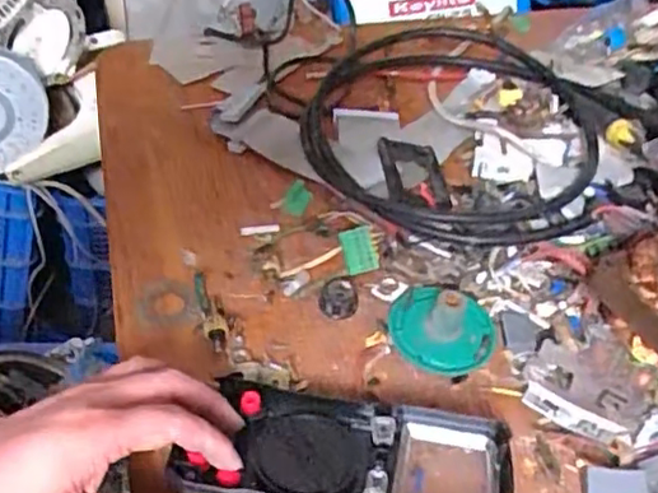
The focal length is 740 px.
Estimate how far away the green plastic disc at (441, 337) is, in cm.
47.9
